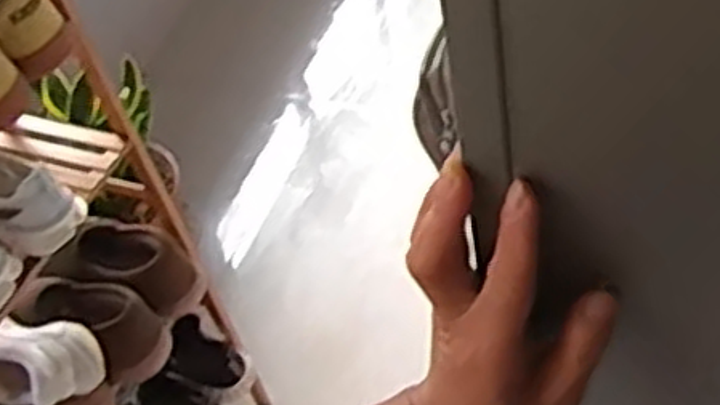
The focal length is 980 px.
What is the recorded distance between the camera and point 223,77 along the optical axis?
2.29 m

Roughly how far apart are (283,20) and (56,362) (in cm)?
128.3

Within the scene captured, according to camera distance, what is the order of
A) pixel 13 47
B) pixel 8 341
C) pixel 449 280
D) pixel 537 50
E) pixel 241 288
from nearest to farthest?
pixel 537 50
pixel 449 280
pixel 13 47
pixel 8 341
pixel 241 288

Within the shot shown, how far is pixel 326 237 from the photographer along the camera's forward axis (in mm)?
1970

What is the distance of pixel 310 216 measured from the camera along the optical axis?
6.674 feet

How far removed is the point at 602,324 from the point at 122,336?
0.92 metres

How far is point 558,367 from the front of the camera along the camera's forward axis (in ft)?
1.34

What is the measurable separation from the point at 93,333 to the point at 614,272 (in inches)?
35.98

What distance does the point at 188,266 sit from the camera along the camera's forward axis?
4.291 feet

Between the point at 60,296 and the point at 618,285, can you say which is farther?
the point at 60,296

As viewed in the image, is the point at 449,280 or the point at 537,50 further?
the point at 449,280

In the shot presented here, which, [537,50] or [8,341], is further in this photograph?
[8,341]

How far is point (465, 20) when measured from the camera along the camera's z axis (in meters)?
0.32

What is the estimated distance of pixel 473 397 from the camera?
42.0 cm

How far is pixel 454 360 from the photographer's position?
419 millimetres

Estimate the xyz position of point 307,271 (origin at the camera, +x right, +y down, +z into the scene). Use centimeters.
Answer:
(-10.0, 13.4, 195.0)

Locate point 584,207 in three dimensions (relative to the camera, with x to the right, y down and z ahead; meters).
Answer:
(0.089, 0.002, 0.383)

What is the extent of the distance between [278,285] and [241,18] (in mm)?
687

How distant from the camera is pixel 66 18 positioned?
1027 millimetres

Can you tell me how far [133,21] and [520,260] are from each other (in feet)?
6.59

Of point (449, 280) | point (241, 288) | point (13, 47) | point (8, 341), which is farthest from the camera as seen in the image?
point (241, 288)

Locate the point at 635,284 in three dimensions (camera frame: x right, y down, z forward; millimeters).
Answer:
(117, 35, 410)

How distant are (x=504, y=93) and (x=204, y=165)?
6.488ft
